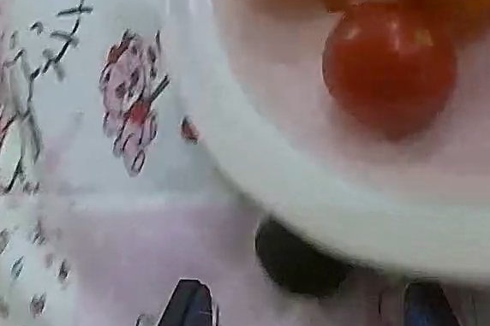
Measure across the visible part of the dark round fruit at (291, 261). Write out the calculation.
Physical size ≈ 2.6 cm
Opposite edges: (254, 239), (338, 290)
Size in the image = √((338 - 254)² + (290 - 239)²) = 98 px
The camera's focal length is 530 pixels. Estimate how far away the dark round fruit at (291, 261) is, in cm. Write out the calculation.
Depth = focal length · physical size / size in the image = 530 · 2.6 / 98 = 14.1 cm
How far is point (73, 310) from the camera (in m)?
0.187
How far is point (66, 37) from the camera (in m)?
0.204
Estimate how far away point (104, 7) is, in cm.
19.9
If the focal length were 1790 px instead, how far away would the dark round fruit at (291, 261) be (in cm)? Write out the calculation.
Depth = focal length · physical size / size in the image = 1790 · 2.6 / 98 = 47.5 cm
